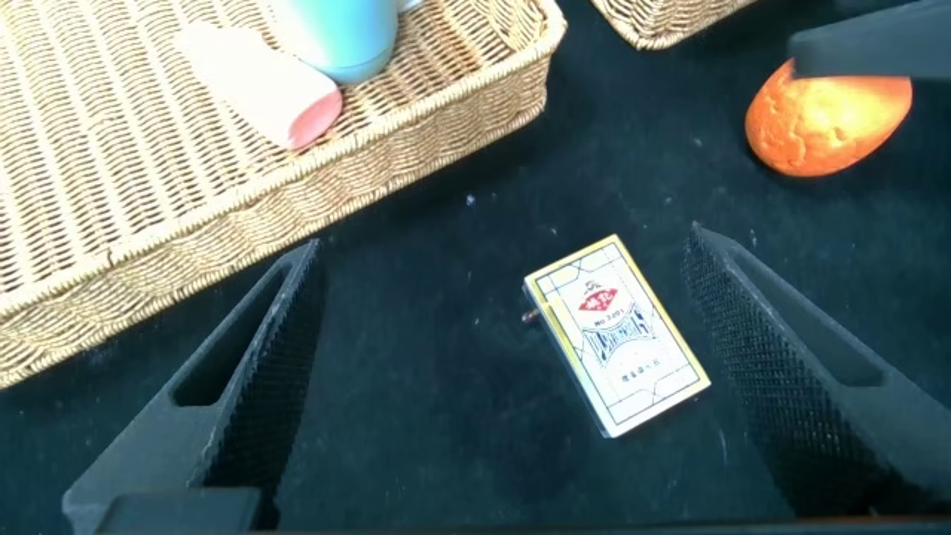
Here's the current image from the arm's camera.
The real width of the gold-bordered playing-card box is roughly 61 millimetres.
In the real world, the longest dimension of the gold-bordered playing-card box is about 95 millimetres.
